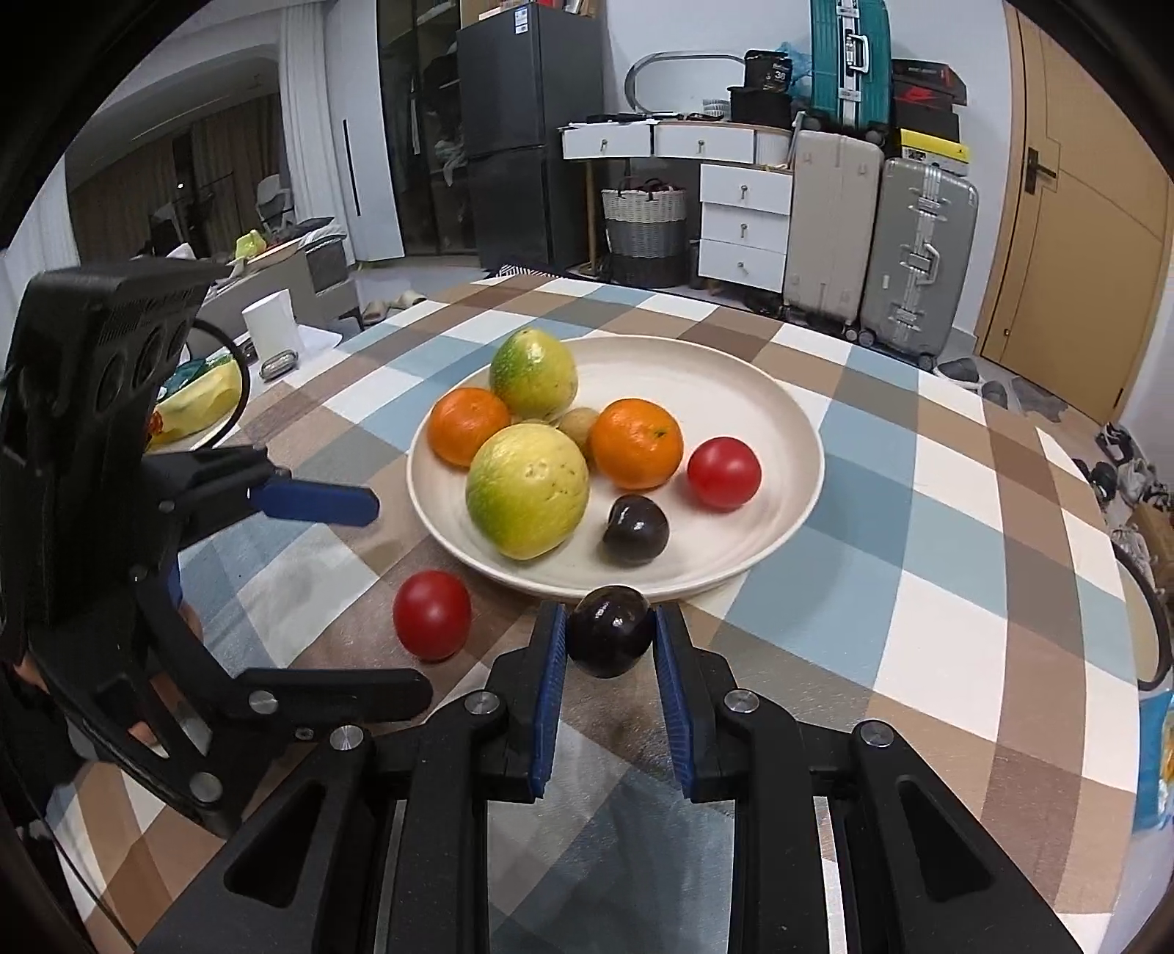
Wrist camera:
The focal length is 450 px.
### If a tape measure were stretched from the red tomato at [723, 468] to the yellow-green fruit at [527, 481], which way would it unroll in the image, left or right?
left

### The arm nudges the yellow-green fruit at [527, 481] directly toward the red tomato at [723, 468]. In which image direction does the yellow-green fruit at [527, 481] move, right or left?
right

